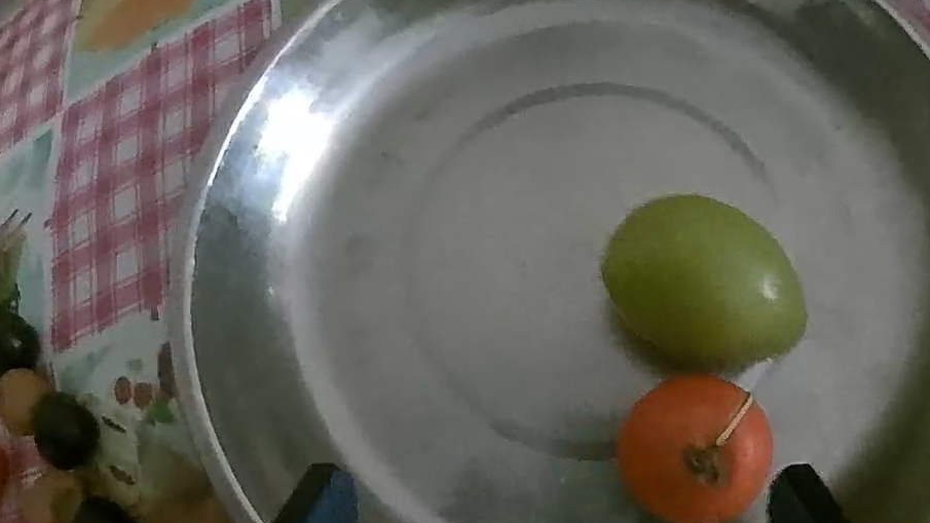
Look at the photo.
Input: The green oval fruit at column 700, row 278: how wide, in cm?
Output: 4.1 centimeters wide.
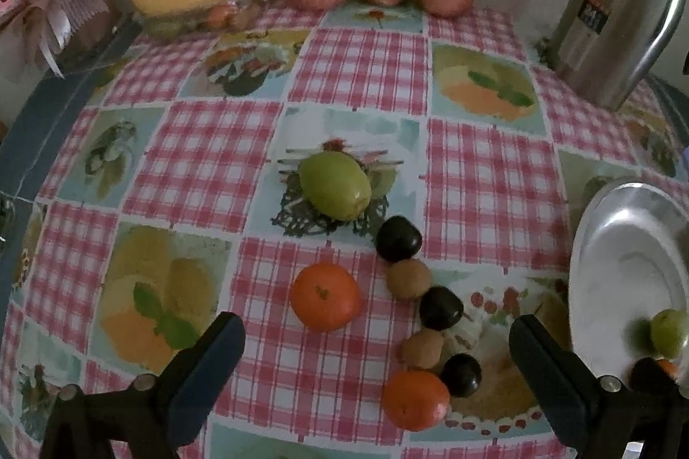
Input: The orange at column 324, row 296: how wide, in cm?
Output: 3.7 centimeters wide.
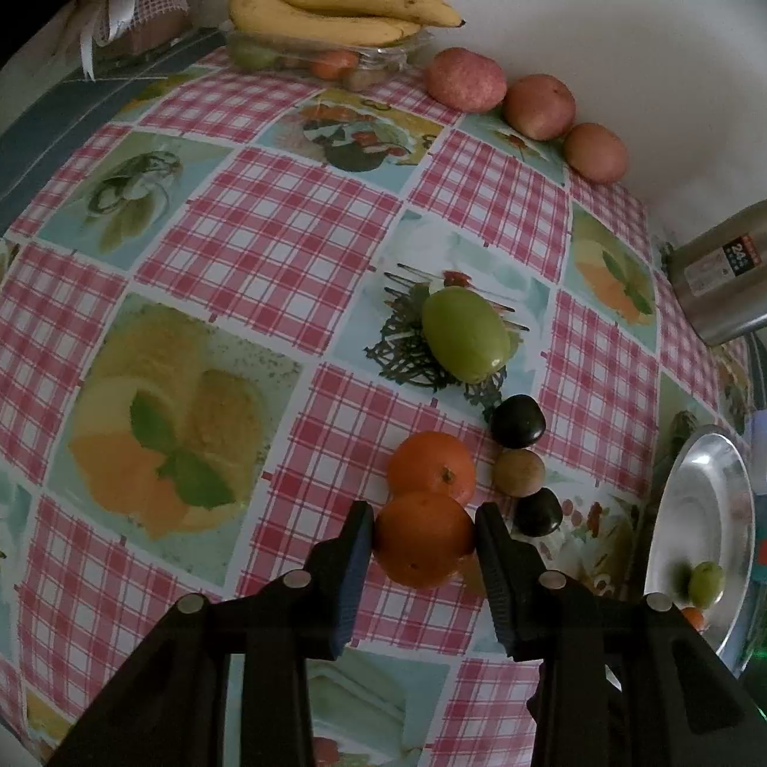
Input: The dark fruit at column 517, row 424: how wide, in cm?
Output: 2.9 centimeters wide.
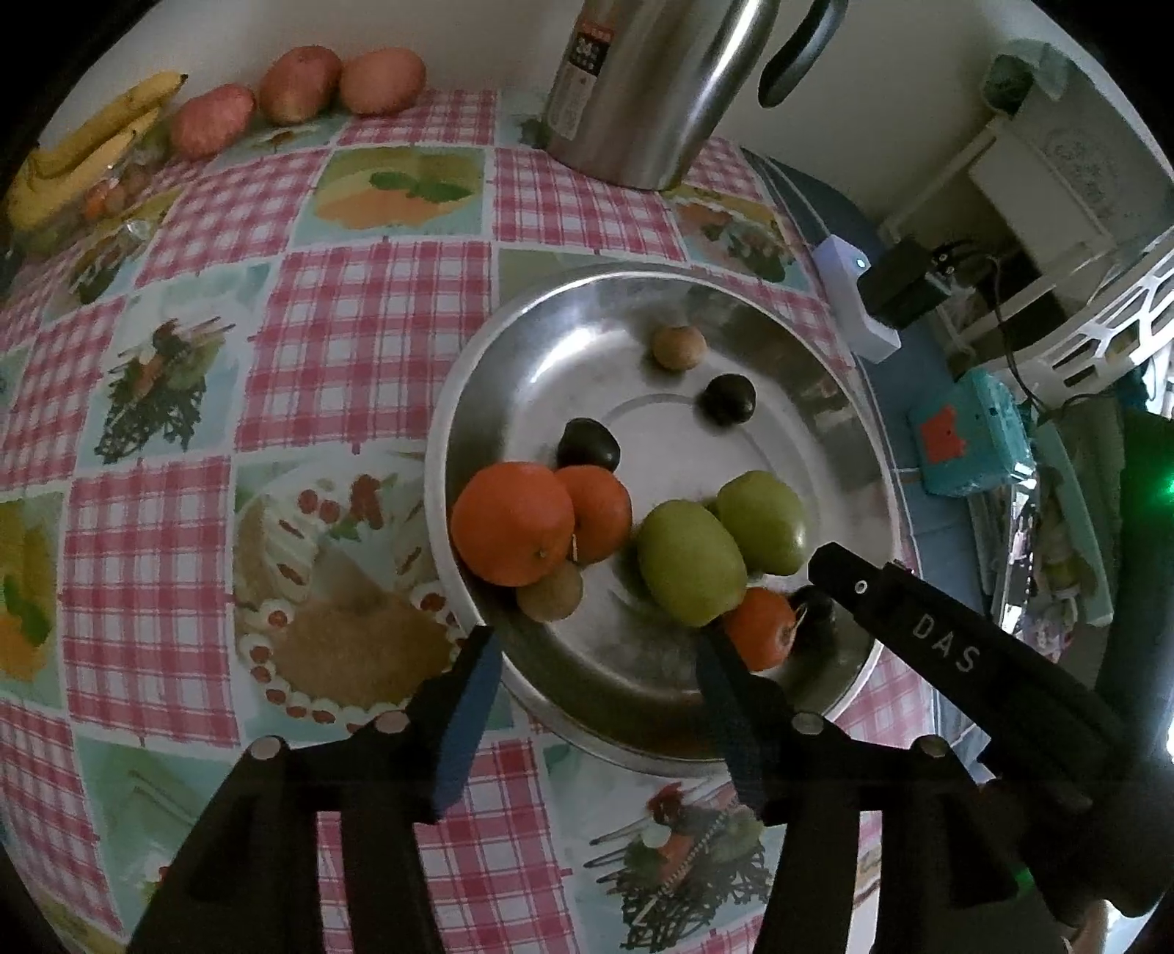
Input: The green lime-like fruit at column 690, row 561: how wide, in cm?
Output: 3.7 centimeters wide.
